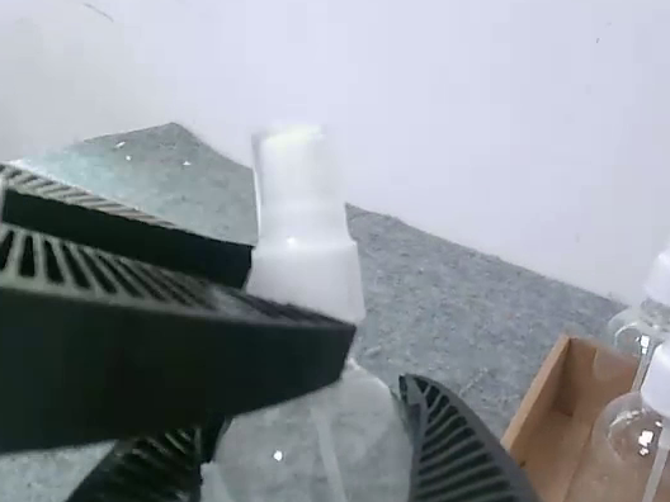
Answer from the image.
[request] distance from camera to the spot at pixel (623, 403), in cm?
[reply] From the viewpoint of this photo, the spot at pixel (623, 403) is 19.7 centimeters away.
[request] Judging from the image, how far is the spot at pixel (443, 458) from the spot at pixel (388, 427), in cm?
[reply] The spot at pixel (388, 427) lies at a distance from the spot at pixel (443, 458) of about 1.5 centimeters.
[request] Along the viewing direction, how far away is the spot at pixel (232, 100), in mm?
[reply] Measured from the camera, the spot at pixel (232, 100) is 629 millimeters away.
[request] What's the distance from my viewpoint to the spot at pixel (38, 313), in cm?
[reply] The camera is separated from the spot at pixel (38, 313) by 6.1 centimeters.
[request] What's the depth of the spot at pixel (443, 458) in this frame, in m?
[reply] The spot at pixel (443, 458) appears at a camera distance of 0.096 meters.
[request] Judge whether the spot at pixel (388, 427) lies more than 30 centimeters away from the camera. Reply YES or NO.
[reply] NO
